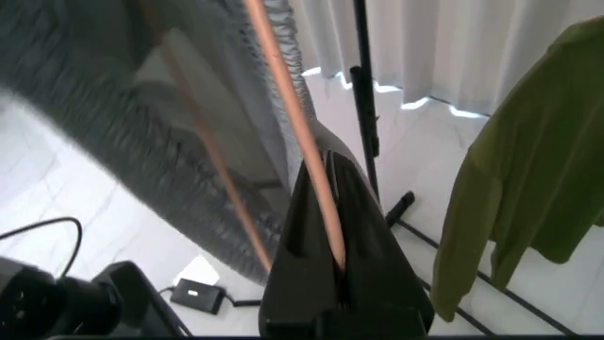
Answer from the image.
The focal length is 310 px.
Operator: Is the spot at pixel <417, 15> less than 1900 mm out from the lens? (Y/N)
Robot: Y.
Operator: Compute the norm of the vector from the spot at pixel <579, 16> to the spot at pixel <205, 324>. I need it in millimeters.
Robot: Roughly 1545 mm.
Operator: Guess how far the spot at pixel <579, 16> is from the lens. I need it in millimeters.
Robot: Roughly 839 mm.
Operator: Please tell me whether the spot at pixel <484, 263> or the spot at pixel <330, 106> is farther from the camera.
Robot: The spot at pixel <330, 106>.
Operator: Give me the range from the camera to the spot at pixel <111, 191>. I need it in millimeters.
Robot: Roughly 1700 mm.
